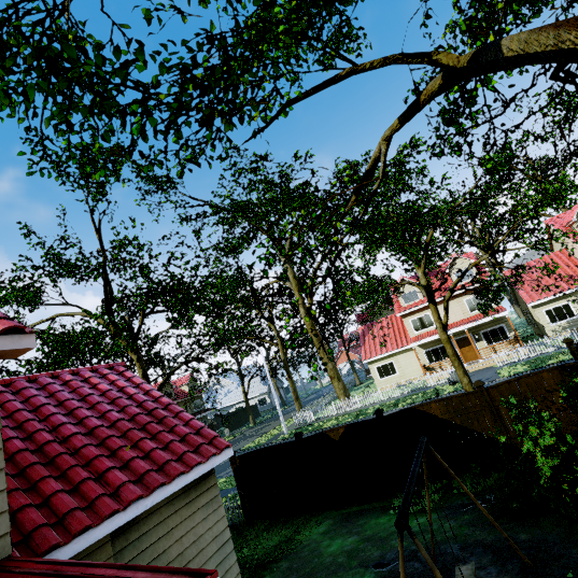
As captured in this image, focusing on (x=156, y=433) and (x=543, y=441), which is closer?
(x=543, y=441)

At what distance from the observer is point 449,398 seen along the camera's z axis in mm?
10435

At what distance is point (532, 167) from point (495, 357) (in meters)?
26.3

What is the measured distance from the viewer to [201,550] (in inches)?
319

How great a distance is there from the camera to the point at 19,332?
5112mm

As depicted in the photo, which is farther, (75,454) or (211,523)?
(211,523)

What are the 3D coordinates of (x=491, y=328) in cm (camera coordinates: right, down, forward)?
(1725, 323, 2954)

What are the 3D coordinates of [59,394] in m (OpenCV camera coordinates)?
(-5.65, 2.56, 8.72)

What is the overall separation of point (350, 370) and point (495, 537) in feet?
243

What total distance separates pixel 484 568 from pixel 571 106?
34683 mm

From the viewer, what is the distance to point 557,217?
3068 cm

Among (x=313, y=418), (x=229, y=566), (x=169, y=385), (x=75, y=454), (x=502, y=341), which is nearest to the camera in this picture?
(x=75, y=454)

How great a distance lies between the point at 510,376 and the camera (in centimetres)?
2256

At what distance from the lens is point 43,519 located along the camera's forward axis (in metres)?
5.66

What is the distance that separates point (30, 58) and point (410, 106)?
13.3ft

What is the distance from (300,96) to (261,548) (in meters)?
12.4

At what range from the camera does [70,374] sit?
985 cm

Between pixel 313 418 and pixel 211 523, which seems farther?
pixel 313 418

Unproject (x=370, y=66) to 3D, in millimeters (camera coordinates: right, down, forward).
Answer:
(855, -2331, 3429)

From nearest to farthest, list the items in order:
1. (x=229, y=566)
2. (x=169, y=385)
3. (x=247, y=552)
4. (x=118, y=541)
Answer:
(x=118, y=541) < (x=229, y=566) < (x=247, y=552) < (x=169, y=385)

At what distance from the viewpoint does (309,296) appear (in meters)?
35.0

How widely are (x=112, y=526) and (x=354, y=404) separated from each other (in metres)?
28.9

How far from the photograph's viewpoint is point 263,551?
35.3 feet
